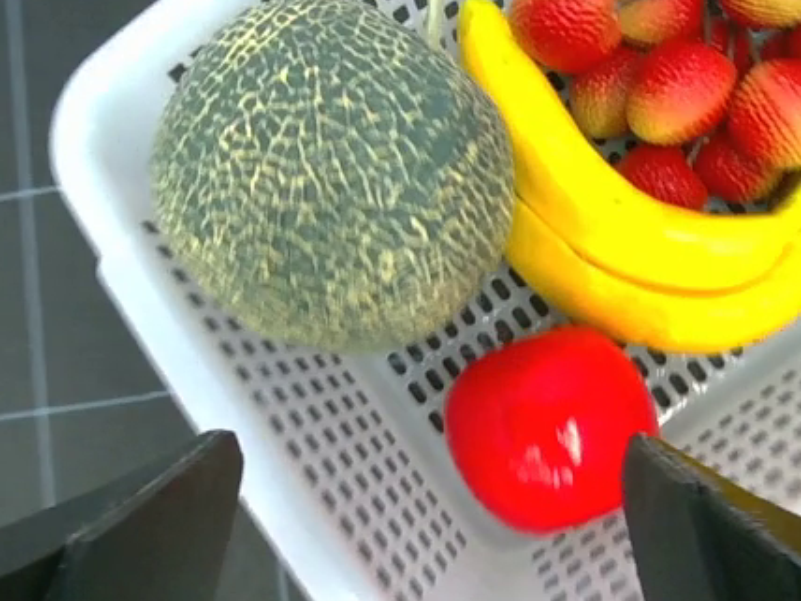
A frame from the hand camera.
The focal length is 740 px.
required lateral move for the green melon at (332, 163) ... left
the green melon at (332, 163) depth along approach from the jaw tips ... 84 millimetres
